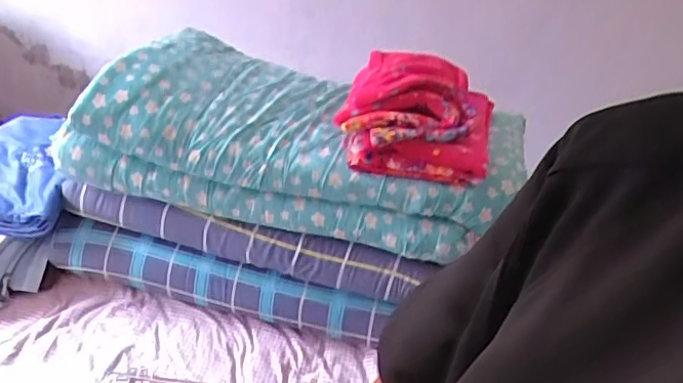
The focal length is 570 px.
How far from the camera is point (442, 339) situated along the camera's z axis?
1.057 ft

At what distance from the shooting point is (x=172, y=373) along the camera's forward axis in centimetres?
119.8

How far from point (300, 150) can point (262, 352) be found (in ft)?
1.549

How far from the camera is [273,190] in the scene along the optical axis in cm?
113.4

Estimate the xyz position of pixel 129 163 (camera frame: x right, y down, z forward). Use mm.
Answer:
(-439, -58, 1189)

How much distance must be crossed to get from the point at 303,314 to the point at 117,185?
49.0cm

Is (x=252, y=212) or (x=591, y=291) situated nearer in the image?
(x=591, y=291)

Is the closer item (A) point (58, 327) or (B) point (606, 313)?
(B) point (606, 313)

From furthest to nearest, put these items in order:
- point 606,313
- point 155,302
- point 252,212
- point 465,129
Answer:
1. point 155,302
2. point 252,212
3. point 465,129
4. point 606,313

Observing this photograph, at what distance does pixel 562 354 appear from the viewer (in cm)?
22.7

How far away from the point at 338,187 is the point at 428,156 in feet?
0.618

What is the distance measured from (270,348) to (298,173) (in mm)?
423

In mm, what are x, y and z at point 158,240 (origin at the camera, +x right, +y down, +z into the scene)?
(-419, 111, 1313)

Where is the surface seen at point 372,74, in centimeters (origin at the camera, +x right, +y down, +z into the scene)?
(6.6, -24.9, 121.8)

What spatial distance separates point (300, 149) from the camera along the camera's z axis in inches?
45.15

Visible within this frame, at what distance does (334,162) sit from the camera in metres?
1.136

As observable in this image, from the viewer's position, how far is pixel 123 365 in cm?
120.8

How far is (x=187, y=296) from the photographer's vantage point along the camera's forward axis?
52.20 inches

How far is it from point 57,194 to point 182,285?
34.2cm

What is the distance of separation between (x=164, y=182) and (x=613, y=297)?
1093mm

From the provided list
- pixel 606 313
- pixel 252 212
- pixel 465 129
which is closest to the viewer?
pixel 606 313

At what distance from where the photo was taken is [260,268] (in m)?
1.262

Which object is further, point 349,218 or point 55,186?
point 55,186
